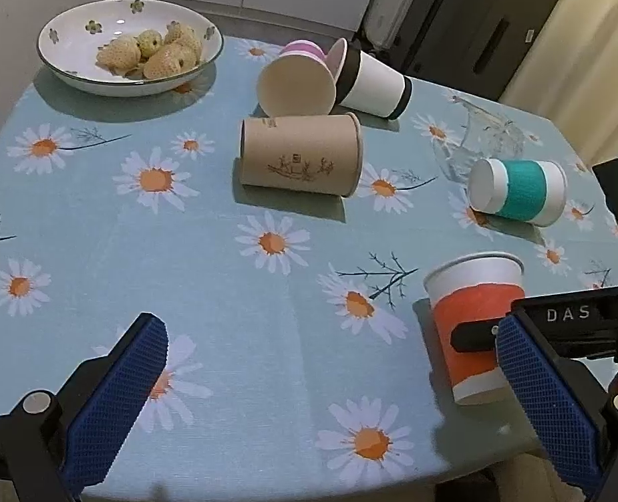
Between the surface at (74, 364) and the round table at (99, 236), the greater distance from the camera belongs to the round table at (99, 236).
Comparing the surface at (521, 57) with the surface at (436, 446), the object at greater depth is the surface at (521, 57).
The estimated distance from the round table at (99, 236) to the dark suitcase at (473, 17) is 123.9 cm.
